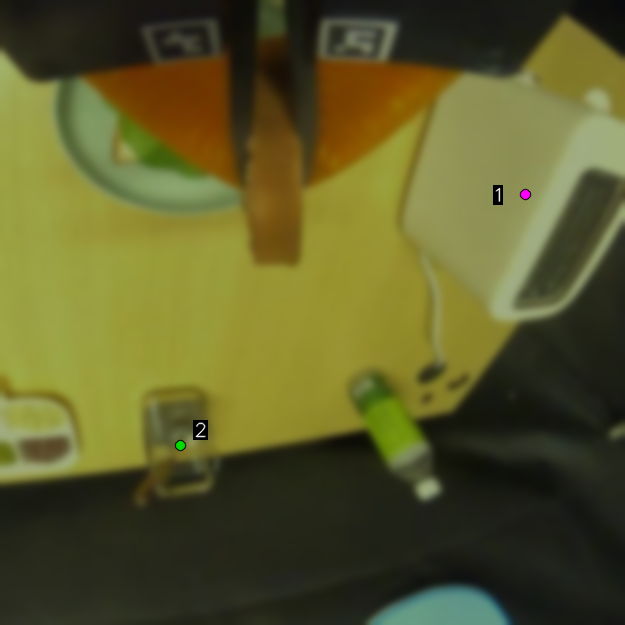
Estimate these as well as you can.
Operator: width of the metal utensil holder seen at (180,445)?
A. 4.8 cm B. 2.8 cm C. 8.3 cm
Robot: C.
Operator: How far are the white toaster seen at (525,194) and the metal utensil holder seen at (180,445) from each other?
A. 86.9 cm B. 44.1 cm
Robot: B.
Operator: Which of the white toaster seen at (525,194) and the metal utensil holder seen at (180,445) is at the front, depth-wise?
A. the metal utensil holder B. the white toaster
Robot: B.
